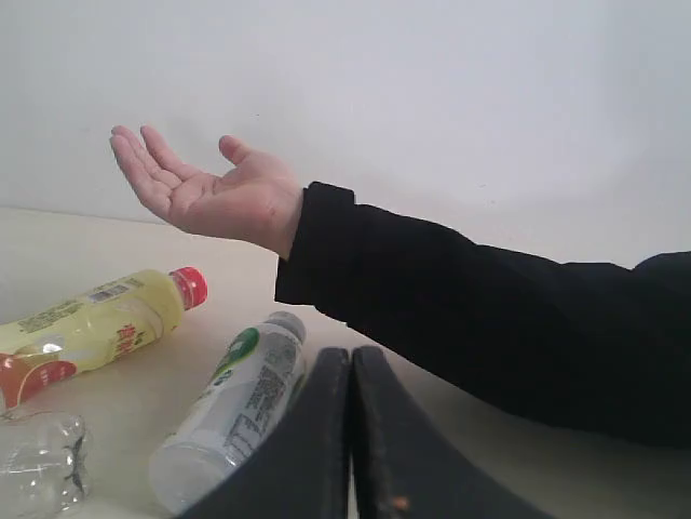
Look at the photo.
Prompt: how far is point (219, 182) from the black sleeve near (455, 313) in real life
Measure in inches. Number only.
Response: 7.4

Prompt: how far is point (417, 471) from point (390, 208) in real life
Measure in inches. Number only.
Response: 25.5

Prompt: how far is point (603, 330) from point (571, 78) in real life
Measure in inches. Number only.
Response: 15.3

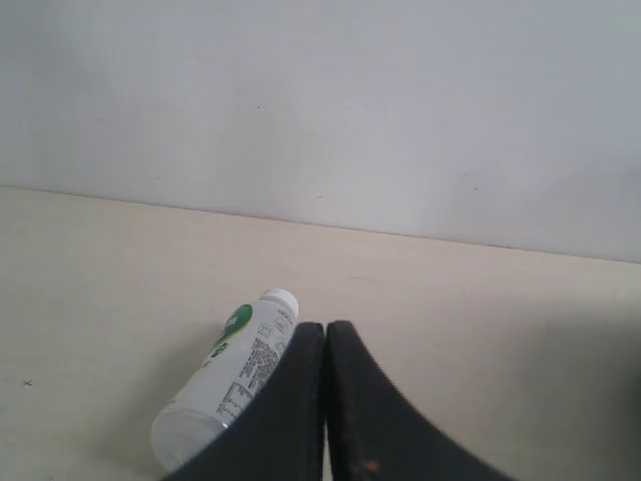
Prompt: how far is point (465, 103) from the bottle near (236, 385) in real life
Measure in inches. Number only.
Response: 18.4

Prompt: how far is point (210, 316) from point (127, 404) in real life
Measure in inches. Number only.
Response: 5.1

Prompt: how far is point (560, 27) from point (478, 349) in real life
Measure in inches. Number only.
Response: 15.0

